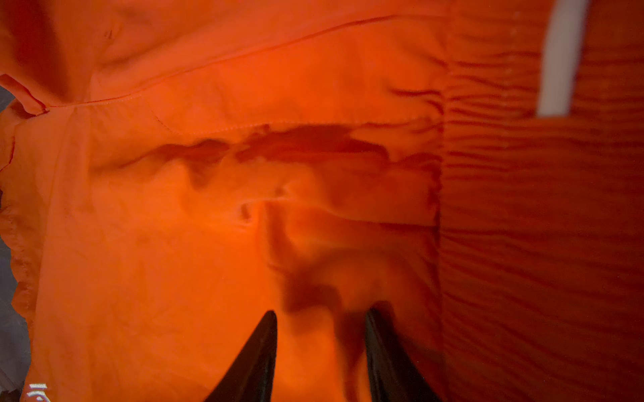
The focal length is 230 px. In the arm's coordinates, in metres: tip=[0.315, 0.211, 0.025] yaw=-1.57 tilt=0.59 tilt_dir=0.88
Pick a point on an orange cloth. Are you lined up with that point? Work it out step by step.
Orange cloth: at (238, 151)
Spot straight below the gripper: (321, 317)
Offset right in the picture ≈ -0.039 m
Offset up in the picture ≈ 0.068 m
Picture right, in the arm's axes = (cos(yaw), sin(yaw)) = (cos(-1.57), sin(-1.57)) = (0.001, -1.000)
Picture up, in the arm's axes = (-sin(yaw), cos(yaw)) = (1.000, 0.001)
Move = offset right · picture right + offset up · picture up = -0.039 · (0.001, -1.000) + 0.068 · (1.000, 0.001) = (0.068, 0.039) m
New position = tip + move = (0.315, 0.211) + (0.068, 0.039) = (0.383, 0.250) m
Distance to move = √(0.068² + 0.039²) = 0.078 m
Lined up (within 0.02 m)? 0.078 ≥ 0.02, so no
